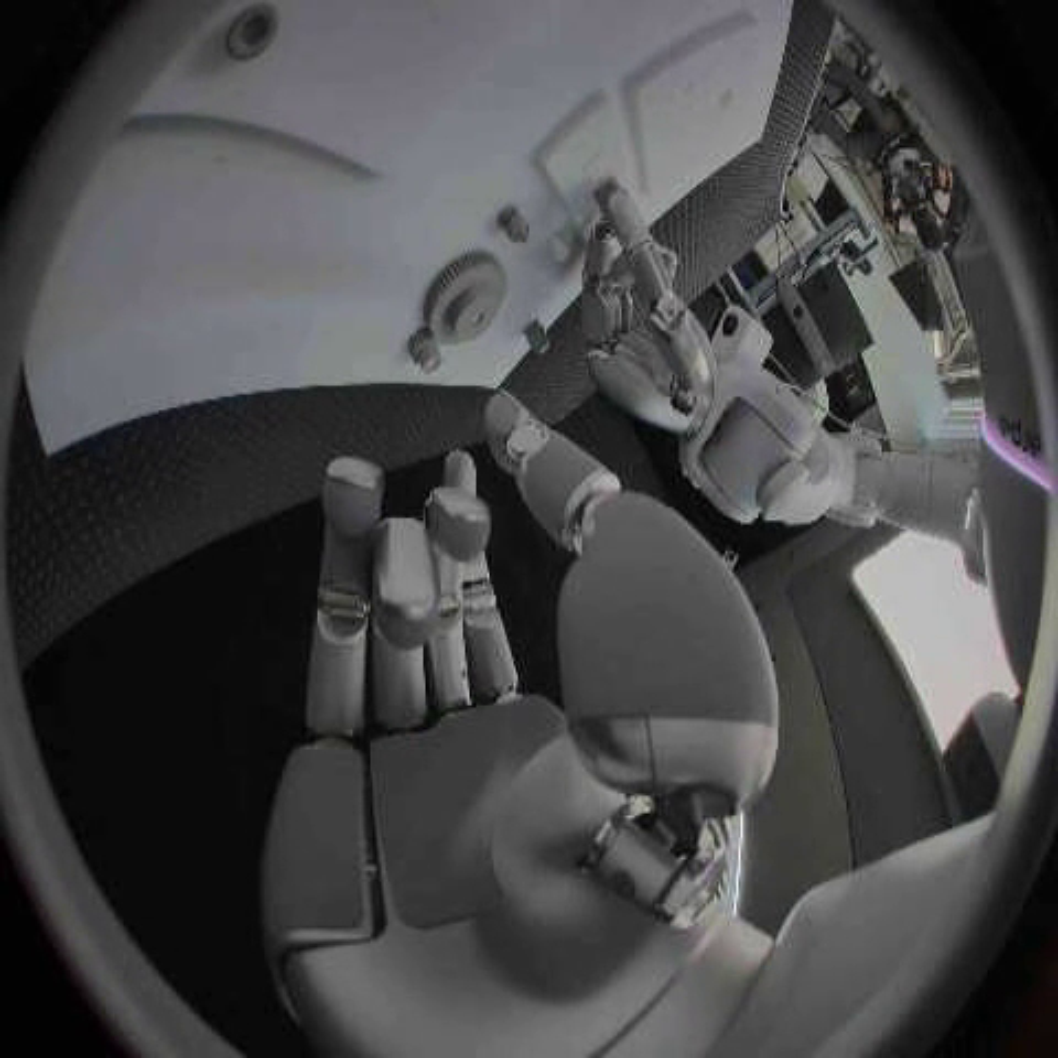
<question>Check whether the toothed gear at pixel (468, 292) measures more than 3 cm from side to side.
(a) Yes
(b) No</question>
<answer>(a)</answer>
